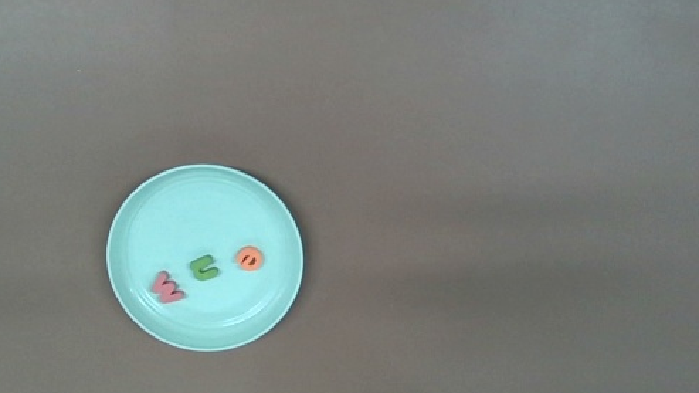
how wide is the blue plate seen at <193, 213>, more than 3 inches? yes
